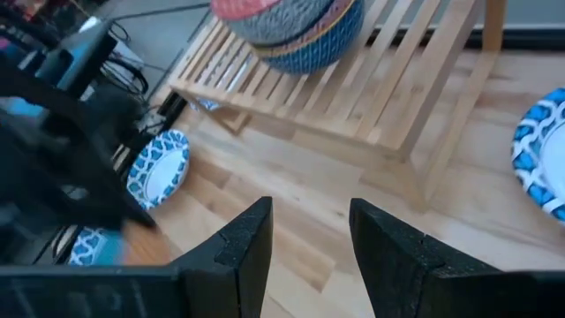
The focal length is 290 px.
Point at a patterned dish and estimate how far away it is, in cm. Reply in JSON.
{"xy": [538, 148], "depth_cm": 29.9}
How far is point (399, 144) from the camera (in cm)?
22.6
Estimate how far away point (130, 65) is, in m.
1.424
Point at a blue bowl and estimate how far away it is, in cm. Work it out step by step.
Position in the image: (311, 56)
Edge pixels: (274, 67), (363, 21)
Size in pixels = √((363 − 274)² + (67 − 21)²) = 100 px
Actual size ≈ 9.3 cm
Distance from the camera = focal length × actual size / size in pixels = 290 × 9.3 / 100 = 27.0 cm
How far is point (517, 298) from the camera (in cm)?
3.7
